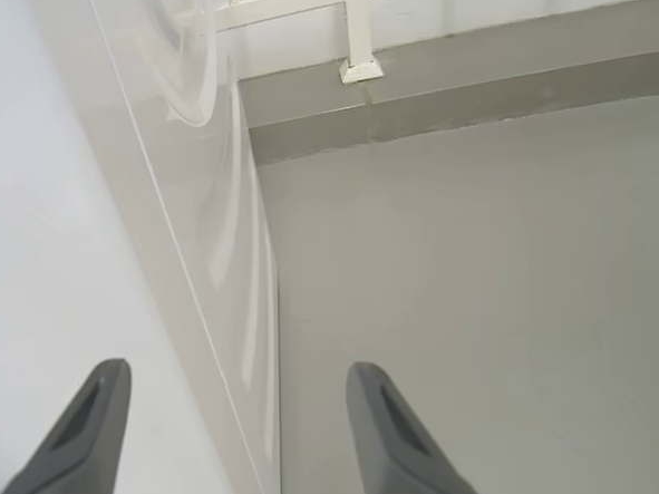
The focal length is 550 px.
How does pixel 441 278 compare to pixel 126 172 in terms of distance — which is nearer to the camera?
pixel 126 172

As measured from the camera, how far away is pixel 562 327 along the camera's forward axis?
1.757 ft

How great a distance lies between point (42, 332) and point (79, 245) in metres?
0.048

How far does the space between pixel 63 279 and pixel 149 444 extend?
101mm

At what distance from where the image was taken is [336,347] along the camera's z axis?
1.791 feet

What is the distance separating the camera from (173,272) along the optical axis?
8.11 inches

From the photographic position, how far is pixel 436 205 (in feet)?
2.277

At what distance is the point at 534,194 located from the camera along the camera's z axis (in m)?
0.685

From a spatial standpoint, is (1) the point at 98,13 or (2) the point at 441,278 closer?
(1) the point at 98,13

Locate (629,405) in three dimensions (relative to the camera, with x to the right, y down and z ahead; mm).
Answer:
(234, 126, 469)

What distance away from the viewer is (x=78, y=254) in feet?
0.535

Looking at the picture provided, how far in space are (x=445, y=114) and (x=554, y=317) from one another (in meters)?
0.340

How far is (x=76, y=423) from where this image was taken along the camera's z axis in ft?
0.270

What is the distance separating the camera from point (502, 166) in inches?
29.04

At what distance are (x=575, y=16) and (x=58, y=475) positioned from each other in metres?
0.960

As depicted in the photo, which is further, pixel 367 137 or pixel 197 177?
pixel 367 137

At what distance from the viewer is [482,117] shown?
790 millimetres

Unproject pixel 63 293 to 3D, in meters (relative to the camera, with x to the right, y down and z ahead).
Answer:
(-0.090, 0.016, 0.173)

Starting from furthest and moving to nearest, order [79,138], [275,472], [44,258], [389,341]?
[389,341] → [275,472] → [44,258] → [79,138]

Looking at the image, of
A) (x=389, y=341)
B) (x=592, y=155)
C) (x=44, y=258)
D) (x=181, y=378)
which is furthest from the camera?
(x=592, y=155)

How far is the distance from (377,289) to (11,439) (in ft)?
1.388

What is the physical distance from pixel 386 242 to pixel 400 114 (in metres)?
0.210

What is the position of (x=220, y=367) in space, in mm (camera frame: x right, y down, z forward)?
(-53, 60, 264)
